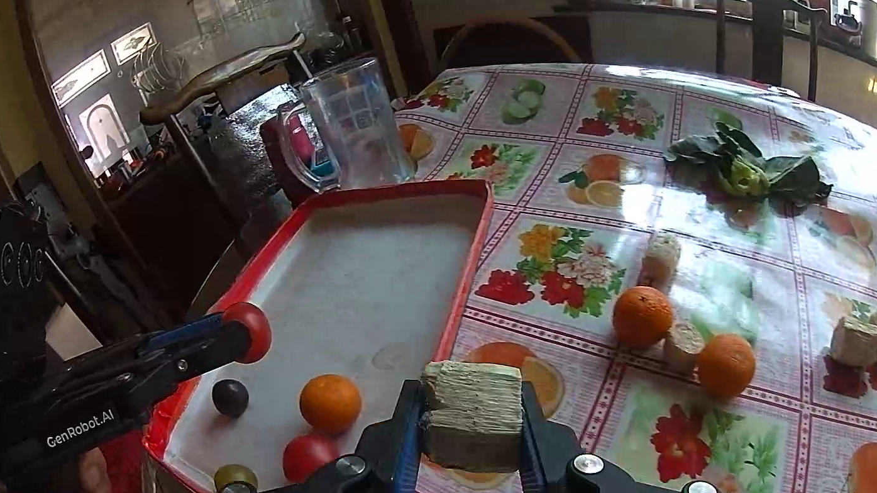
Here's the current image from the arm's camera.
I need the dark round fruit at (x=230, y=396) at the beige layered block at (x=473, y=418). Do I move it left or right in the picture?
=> right
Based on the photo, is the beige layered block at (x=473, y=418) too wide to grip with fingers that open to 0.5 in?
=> yes
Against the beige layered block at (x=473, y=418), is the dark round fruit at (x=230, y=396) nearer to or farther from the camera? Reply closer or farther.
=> farther
